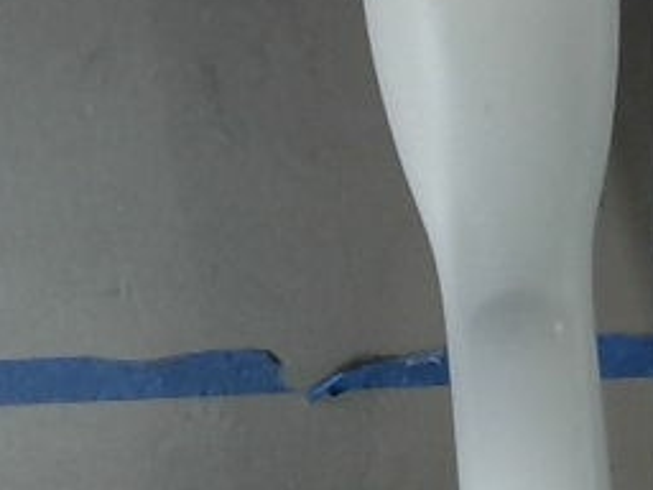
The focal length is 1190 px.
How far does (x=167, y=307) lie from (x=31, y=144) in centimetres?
4.1

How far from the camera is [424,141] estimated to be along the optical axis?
176 millimetres

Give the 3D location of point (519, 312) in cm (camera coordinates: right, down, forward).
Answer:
(2.9, 1.0, 17.5)

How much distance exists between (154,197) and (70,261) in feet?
0.072

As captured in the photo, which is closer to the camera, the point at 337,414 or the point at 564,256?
the point at 564,256

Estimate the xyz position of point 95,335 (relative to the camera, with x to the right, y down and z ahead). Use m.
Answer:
(-0.046, 0.018, 0.247)

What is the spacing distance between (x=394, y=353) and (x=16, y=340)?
0.249 feet

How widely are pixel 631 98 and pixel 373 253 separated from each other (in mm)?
59

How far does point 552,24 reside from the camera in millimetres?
166

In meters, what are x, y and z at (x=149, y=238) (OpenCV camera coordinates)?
(-0.034, -0.001, 0.239)

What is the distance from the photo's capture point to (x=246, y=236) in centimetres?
23.7

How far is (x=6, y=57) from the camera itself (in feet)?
0.755

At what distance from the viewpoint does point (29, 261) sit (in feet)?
0.797

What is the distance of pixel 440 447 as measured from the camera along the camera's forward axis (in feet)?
0.812

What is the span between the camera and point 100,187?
0.237 m

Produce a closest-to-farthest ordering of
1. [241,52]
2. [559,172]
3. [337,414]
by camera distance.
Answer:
[559,172], [241,52], [337,414]

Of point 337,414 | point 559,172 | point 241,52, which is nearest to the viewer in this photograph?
point 559,172

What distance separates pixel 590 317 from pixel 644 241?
0.057 meters

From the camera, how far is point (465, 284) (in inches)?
6.97

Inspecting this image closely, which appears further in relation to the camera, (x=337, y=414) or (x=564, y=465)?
(x=337, y=414)

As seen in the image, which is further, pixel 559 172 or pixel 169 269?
pixel 169 269

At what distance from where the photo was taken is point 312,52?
8.81 inches
